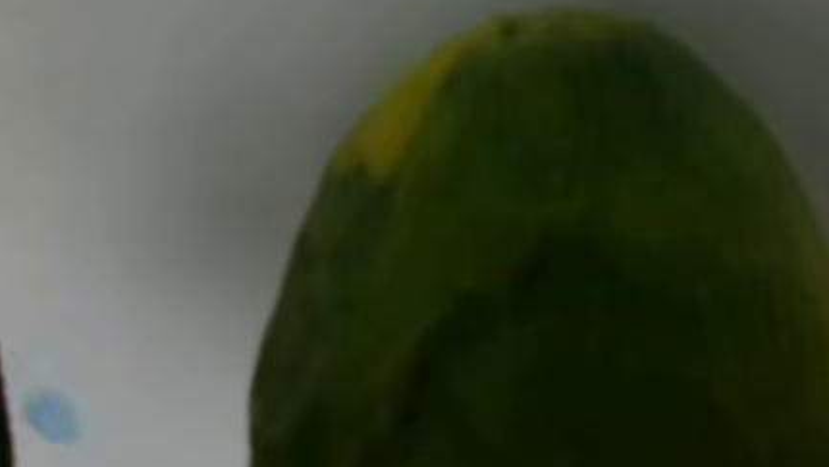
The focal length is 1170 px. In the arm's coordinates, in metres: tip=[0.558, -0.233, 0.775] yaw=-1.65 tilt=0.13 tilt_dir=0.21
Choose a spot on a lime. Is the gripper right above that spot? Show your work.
Lime: pixel (565, 284)
Going straight down, the gripper lands at: (459, 369)
Error right in the picture ≈ 0.009 m
Error up in the picture ≈ 0.016 m
Picture right, in the arm's axes = (cos(yaw), sin(yaw)) = (cos(-1.65), sin(-1.65)) = (-0.079, -0.997)
Picture up, in the arm's axes = (-sin(yaw), cos(yaw)) = (0.997, -0.079)
Move = error right × picture right + error up × picture up = 0.009 × (-0.079, -0.997) + 0.016 × (0.997, -0.079) = (0.015, -0.010) m
New position = tip + move = (0.558, -0.233) + (0.015, -0.010) = (0.573, -0.243) m
Distance to move = √(0.015² + (-0.010)²) = 0.018 m
Lined up (within 0.02 m)? 0.018 < 0.02, so yes
